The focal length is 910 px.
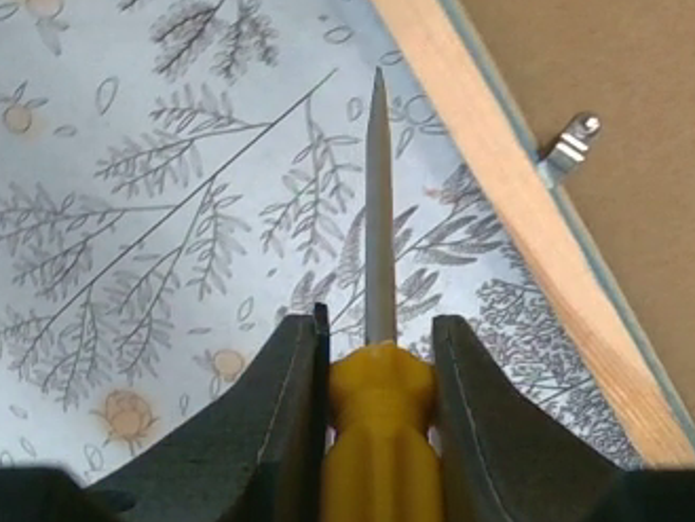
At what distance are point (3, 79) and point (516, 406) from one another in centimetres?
20.8

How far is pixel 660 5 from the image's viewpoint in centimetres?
20.9

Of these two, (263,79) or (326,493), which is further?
(263,79)

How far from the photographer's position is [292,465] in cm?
8.6

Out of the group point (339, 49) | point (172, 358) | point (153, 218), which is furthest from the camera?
point (172, 358)

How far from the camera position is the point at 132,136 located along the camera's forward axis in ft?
0.856

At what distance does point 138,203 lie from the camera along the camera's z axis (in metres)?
0.272

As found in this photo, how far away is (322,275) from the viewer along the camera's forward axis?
0.273 metres

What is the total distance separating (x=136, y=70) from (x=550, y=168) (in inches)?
4.55

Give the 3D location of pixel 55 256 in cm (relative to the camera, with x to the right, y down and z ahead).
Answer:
(-9.0, -0.2, 28.6)

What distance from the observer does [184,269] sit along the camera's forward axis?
0.280 m

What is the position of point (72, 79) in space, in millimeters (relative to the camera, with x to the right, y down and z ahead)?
(-76, -51, 255)

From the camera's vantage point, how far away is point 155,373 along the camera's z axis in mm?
302

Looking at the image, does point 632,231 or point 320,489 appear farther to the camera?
point 632,231

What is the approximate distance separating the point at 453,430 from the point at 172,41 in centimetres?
17.8

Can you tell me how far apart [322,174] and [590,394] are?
10.7cm

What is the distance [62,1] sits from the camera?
0.244m
